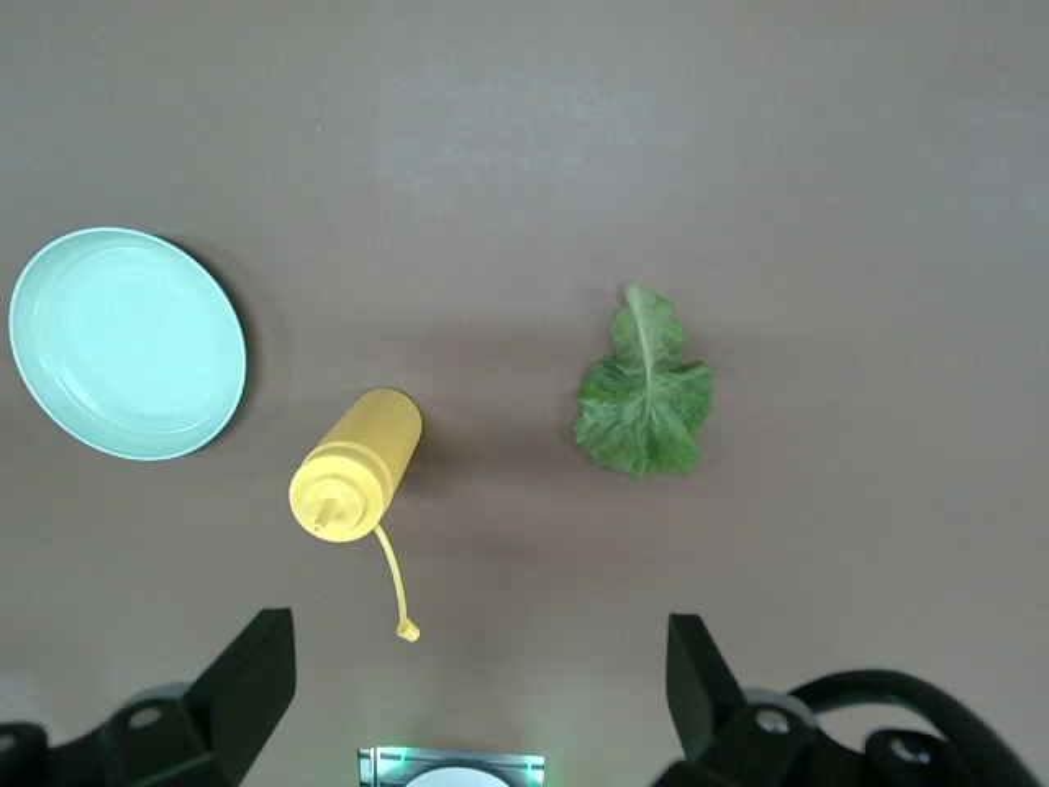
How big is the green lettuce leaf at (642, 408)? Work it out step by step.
True span ~ 14.4 cm
Opposite edges: (622, 471), (674, 314)
Span in the image = sqrt((674 - 622)**2 + (471 - 314)**2) = 165 px
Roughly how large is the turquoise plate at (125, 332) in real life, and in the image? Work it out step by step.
True span ~ 19.9 cm
Opposite edges: (38, 253), (217, 433)
Span in the image = sqrt((217 - 38)**2 + (433 - 253)**2) = 254 px
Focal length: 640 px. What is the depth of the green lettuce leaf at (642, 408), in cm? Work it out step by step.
Distance from the camera = focal length * true span / span in the image = 640 * 14.4 / 165 = 55.9 cm
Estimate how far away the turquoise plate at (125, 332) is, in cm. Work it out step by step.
Distance from the camera = focal length * true span / span in the image = 640 * 19.9 / 254 = 50.1 cm
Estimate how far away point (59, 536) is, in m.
0.605
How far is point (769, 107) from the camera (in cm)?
48.6
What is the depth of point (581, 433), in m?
0.556
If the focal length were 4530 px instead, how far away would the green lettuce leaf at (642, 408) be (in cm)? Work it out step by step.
Distance from the camera = focal length * true span / span in the image = 4530 * 14.4 / 165 = 395.3 cm
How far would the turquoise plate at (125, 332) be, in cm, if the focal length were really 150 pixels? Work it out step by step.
Distance from the camera = focal length * true span / span in the image = 150 * 19.9 / 254 = 11.8 cm
